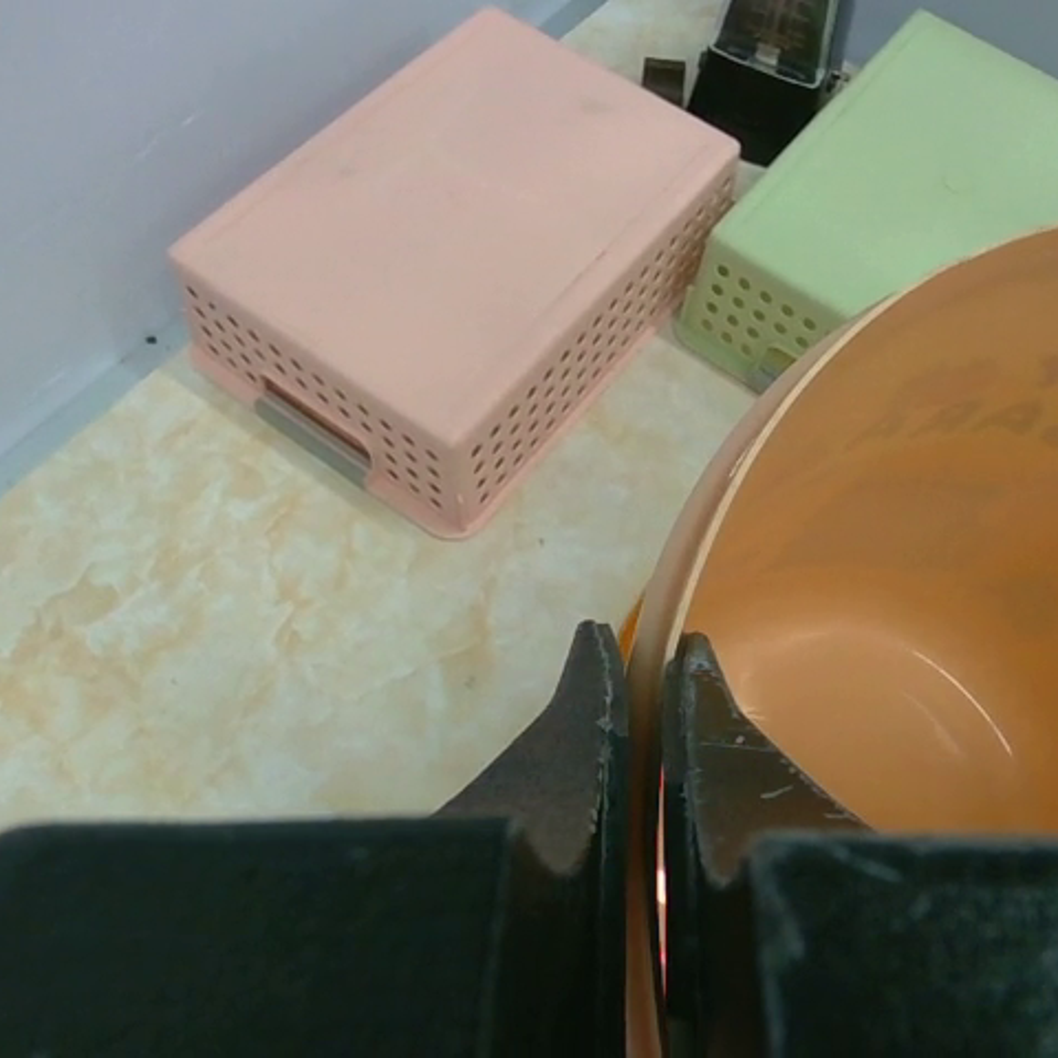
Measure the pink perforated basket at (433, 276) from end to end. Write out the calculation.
Actual size ≈ 28.4 cm
Endpoints: (290, 429), (603, 70)
Apparent size = √((603 - 290)² + (429 - 70)²) = 476 px
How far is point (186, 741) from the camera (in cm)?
46.0
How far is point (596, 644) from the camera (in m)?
0.131
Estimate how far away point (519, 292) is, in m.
0.498
